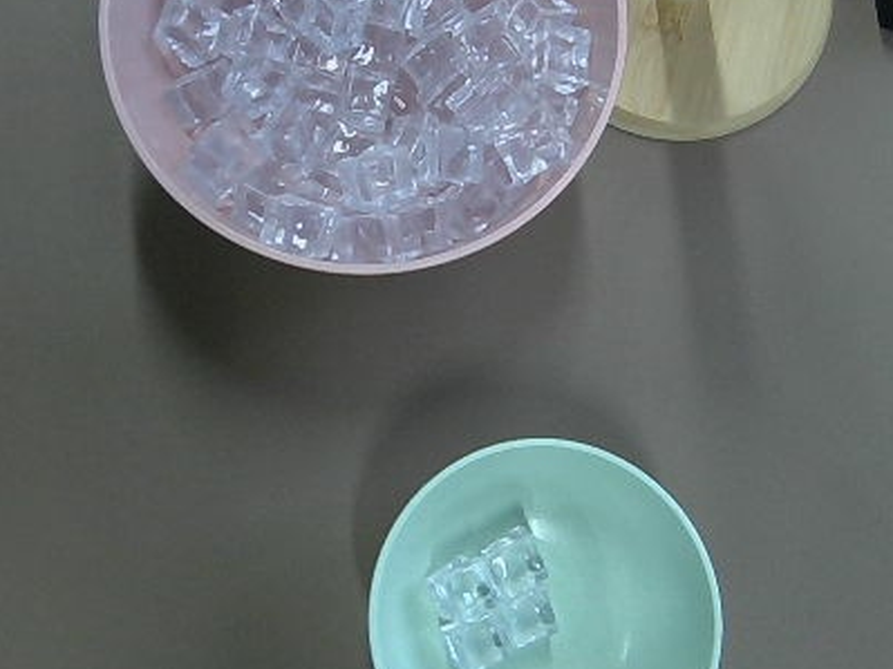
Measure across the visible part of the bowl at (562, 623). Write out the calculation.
Actual size ≈ 13.9 cm
Edge pixels: (370, 623), (721, 623)
Apparent size = 721 - 370 = 351 px
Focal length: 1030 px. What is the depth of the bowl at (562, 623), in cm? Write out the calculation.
Depth = focal length × actual size / apparent size = 1030 × 13.9 / 351 = 40.8 cm
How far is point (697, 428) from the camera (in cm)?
47.1
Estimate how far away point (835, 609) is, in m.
0.460
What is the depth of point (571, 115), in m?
0.406
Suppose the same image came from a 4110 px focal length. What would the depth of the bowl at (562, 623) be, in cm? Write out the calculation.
Depth = focal length × actual size / apparent size = 4110 × 13.9 / 351 = 162.8 cm
